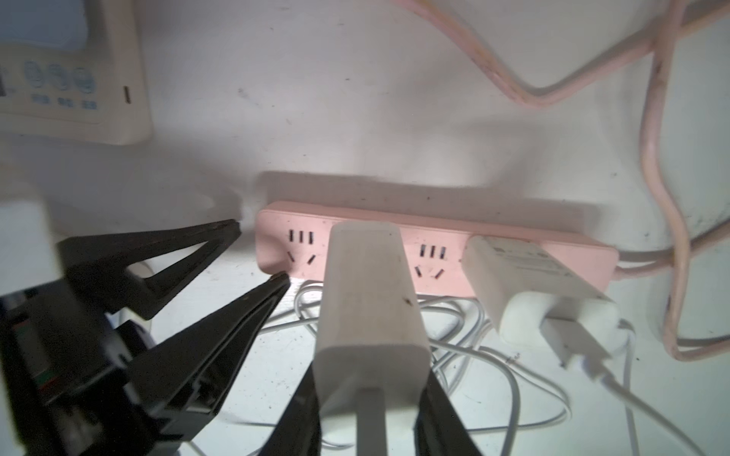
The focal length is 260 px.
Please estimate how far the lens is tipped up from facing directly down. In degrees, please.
21 degrees.

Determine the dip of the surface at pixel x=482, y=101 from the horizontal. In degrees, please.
0 degrees.

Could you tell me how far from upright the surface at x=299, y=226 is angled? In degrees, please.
89 degrees.

